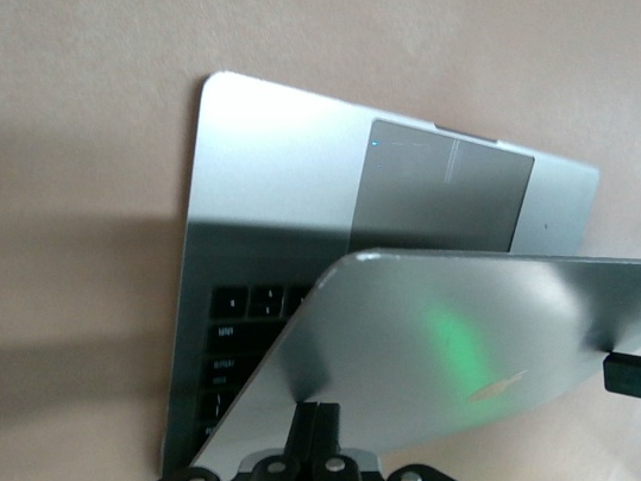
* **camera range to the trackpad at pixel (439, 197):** 269 millimeters
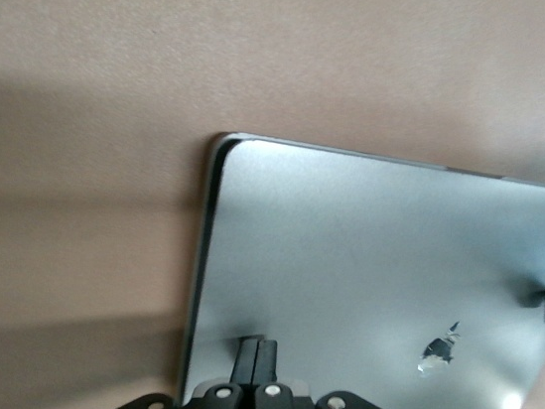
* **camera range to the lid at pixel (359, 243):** 187 millimeters
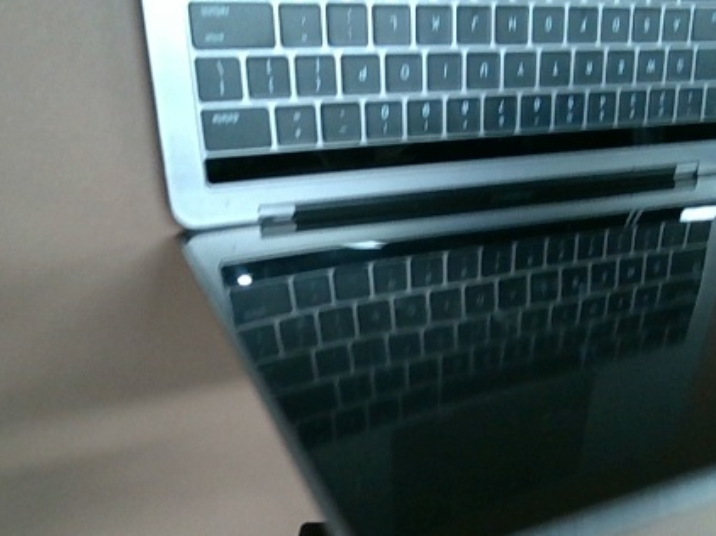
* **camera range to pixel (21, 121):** 239 millimeters
